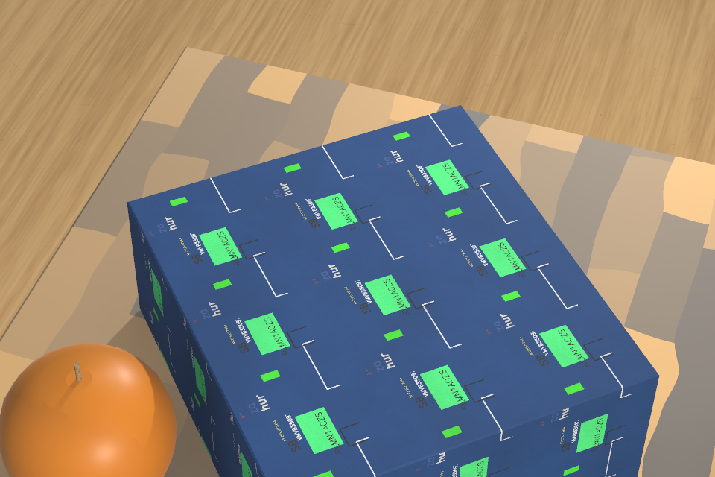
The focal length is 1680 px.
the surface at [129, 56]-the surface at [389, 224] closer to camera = the surface at [389, 224]
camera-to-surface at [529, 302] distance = 29.9 in
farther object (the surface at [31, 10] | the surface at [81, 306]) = the surface at [31, 10]
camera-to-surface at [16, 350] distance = 33.0 in
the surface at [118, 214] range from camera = 35.6 in
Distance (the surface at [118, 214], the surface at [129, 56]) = 49.9 in
